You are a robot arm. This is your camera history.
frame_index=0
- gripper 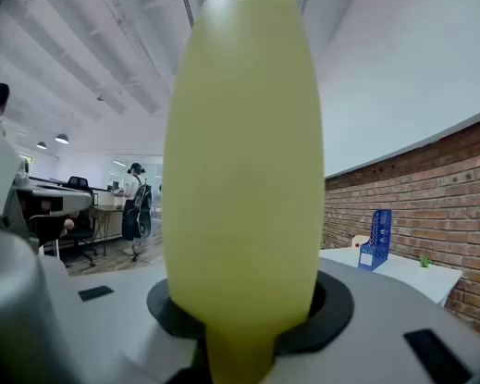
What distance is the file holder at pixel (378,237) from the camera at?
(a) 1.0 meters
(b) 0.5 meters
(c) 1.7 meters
b
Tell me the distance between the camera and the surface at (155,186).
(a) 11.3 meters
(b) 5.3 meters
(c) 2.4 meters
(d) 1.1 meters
b
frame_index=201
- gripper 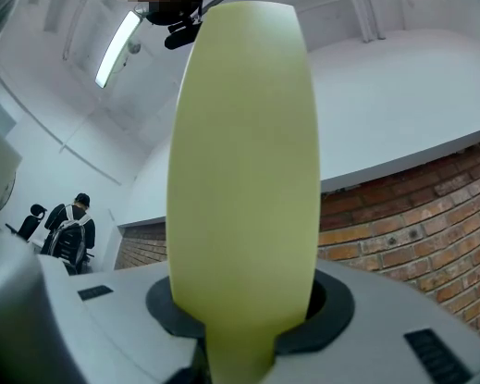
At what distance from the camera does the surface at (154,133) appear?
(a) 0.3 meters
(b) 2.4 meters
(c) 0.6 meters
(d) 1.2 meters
b
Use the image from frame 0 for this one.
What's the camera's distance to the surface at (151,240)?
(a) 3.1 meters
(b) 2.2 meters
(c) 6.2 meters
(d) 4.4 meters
a
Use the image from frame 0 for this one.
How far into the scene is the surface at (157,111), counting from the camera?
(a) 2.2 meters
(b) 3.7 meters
b
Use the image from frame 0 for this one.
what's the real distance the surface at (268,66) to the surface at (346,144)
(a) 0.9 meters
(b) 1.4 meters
b
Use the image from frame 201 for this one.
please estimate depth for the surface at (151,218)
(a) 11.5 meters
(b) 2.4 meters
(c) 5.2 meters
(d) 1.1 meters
d
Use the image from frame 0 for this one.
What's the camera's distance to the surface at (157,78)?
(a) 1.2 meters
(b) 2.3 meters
b
